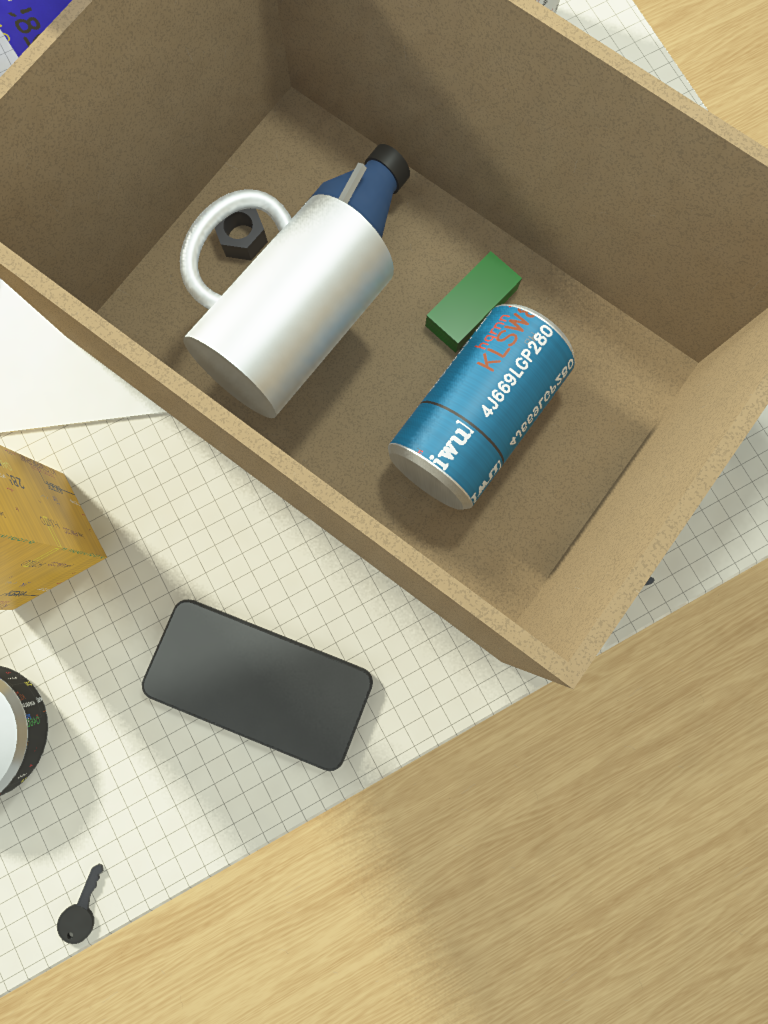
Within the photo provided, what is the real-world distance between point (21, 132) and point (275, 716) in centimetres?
35.6

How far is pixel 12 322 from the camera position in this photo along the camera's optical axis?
19.05 inches

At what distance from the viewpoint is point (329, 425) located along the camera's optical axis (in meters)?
0.470

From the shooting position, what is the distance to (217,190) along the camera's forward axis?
0.497 m

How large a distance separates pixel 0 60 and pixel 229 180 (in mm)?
208

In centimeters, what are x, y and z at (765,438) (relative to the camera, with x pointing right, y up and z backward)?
(26.8, 5.2, -47.6)

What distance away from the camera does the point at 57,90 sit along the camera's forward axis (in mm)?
345

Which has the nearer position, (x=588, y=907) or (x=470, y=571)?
(x=470, y=571)

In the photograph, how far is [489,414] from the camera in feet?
1.328

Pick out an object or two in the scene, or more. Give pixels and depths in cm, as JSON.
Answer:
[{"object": "phone", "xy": [258, 684], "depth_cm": 44.1}, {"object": "block", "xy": [472, 301], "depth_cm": 46.6}]

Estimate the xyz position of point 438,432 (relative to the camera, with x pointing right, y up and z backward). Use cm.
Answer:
(3.2, 4.7, -40.3)

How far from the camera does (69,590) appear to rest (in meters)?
0.457

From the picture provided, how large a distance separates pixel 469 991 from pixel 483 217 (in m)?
1.029

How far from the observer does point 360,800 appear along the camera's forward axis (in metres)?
1.017

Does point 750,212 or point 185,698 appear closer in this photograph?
point 750,212

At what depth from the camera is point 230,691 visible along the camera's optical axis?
440mm

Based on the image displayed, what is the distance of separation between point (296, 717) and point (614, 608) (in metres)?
0.235

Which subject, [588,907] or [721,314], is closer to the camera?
[721,314]
